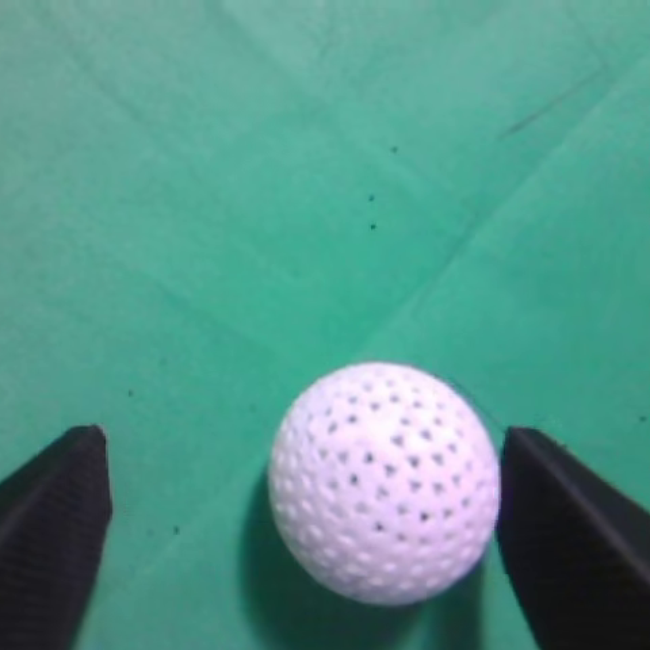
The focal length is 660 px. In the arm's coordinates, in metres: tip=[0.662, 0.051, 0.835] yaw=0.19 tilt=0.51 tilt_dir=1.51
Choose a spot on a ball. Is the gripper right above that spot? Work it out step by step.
Ball: at (386, 482)
Where the gripper would land: (309, 478)
Gap right in the image ≈ 0.009 m
Gap up in the image ≈ 0.002 m
Image right, in the arm's axes = (cos(yaw), sin(yaw)) = (cos(0.19), sin(0.19)) = (0.982, 0.189)
Image up, in the arm's axes = (-sin(yaw), cos(yaw)) = (-0.189, 0.982)
Move = gap right * image right + gap up * image up = 0.009 * (0.982, 0.189) + 0.002 * (-0.189, 0.982) = (0.008, 0.004) m
Target = tip + move = (0.662, 0.051) + (0.008, 0.004) = (0.670, 0.055) m
Distance to move = sqrt(0.008^2 + 0.004^2) = 0.009 m
Lined up (within 0.02 m)? 0.009 < 0.02, so yes
